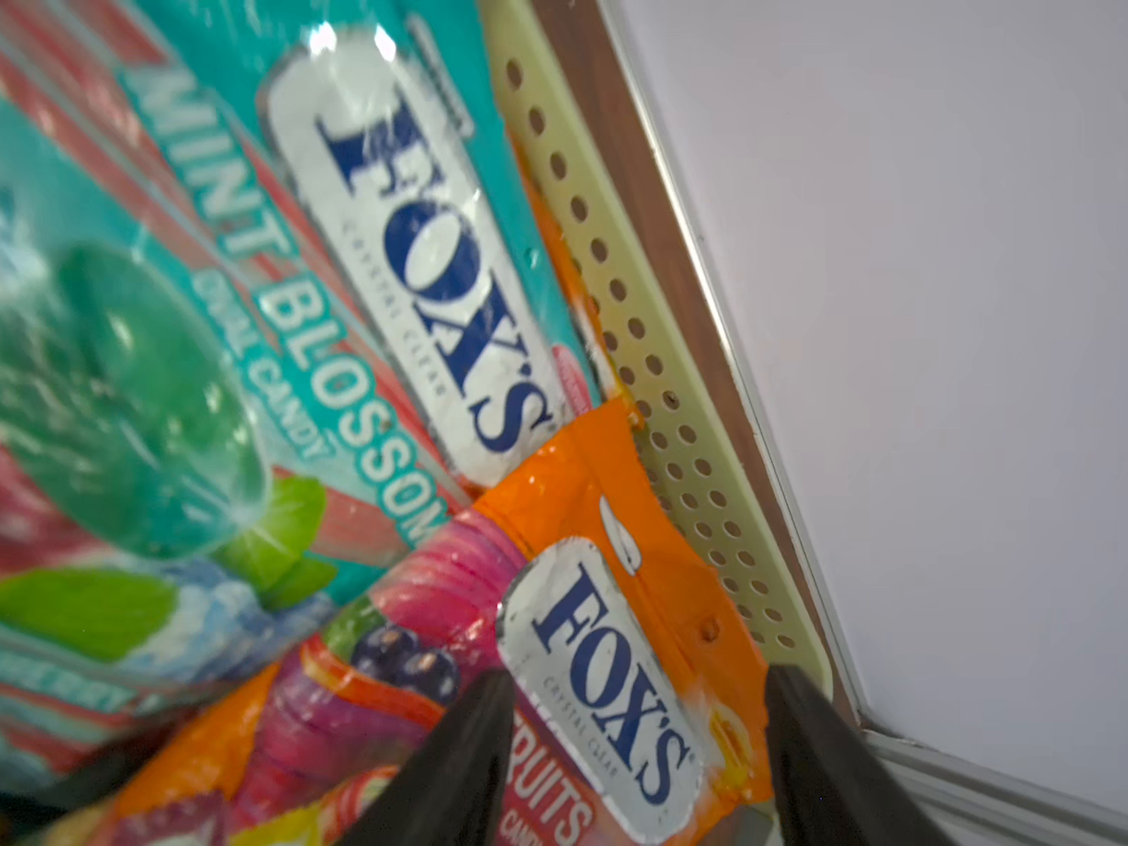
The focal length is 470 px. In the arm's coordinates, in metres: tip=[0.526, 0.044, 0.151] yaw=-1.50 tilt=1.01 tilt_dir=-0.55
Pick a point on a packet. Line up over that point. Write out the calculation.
Packet: at (559, 586)
Spot straight below the gripper: (505, 665)
Gap right in the picture ≈ 0.013 m
Gap up in the picture ≈ 0.019 m
Picture right, in the arm's axes = (cos(yaw), sin(yaw)) = (cos(-1.50), sin(-1.50)) = (0.071, -0.997)
Picture up, in the arm's axes = (-sin(yaw), cos(yaw)) = (0.997, 0.071)
Move = gap right × picture right + gap up × picture up = 0.013 × (0.071, -0.997) + 0.019 × (0.997, 0.071) = (0.020, -0.012) m
Goal = tip + move = (0.526, 0.044) + (0.020, -0.012) = (0.546, 0.032) m
Length of the move = √(0.020² + (-0.012)²) = 0.023 m
Lined up to begin with (within 0.02 m)? 0.023 ≥ 0.02, so no
